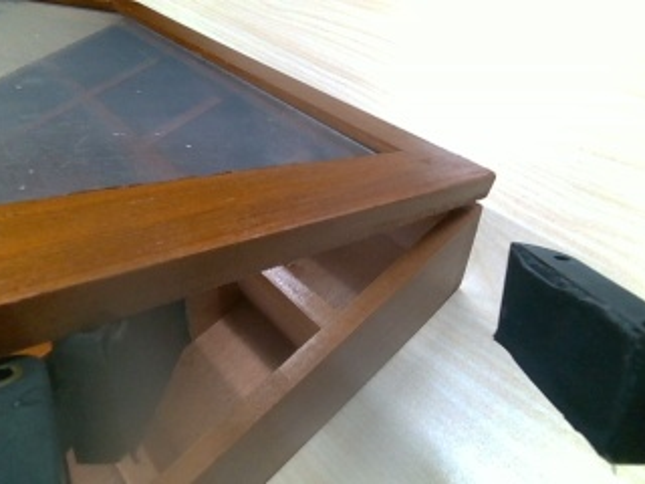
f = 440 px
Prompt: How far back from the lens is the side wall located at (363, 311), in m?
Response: 0.133 m

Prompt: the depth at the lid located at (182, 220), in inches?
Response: 3.1 in

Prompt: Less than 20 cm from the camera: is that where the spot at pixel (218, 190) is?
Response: yes

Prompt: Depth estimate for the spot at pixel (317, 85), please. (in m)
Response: 0.302 m

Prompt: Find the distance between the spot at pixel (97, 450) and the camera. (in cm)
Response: 6.6 cm

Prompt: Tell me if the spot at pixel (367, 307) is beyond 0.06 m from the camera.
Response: yes

